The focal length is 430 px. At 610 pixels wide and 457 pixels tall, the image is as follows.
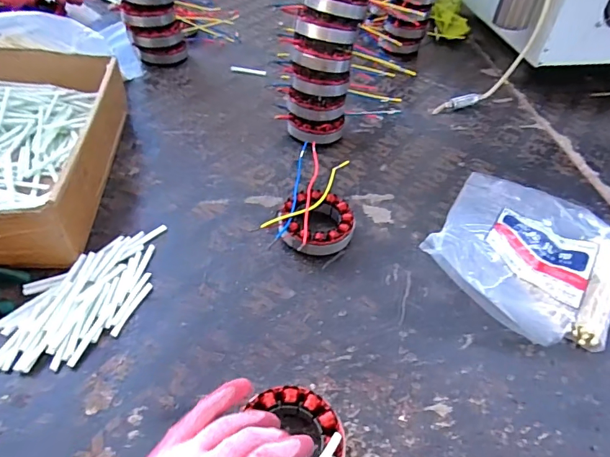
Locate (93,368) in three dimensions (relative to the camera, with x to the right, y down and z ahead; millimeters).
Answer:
(-188, 124, 383)

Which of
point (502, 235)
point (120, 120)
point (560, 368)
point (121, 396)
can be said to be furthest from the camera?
point (120, 120)

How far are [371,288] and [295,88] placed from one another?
31.5cm

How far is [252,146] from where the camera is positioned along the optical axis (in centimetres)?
63.2

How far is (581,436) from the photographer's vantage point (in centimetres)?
37.1

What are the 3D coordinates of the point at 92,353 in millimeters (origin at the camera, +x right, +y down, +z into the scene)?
(-193, 113, 392)

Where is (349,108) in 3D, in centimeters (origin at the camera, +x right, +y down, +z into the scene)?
(7.5, -20.1, 72.1)

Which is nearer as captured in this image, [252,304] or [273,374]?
[273,374]

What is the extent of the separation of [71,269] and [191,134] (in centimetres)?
28.1

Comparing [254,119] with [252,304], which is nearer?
[252,304]

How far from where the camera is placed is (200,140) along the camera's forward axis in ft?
2.077

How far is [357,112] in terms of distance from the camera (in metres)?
0.700

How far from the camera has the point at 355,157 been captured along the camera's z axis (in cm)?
63.2

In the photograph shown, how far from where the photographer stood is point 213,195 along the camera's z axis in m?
0.552

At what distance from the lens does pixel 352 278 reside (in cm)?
47.7

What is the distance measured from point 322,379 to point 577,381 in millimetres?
248

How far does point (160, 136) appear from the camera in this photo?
2.056ft

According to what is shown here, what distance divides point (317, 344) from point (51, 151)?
42.6 centimetres

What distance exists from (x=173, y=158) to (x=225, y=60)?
299 millimetres

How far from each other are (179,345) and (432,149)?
18.43 inches

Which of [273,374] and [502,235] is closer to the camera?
[273,374]

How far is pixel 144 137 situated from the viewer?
62.1cm

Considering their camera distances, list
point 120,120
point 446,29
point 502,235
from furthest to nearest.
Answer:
1. point 446,29
2. point 120,120
3. point 502,235
